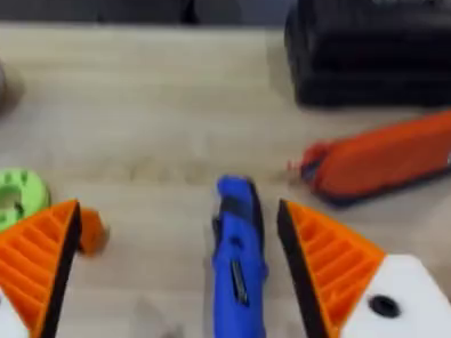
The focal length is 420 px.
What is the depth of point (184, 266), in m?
0.449
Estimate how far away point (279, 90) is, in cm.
59.7
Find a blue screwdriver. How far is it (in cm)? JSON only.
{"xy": [238, 259], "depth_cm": 40.8}
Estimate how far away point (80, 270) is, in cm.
45.0
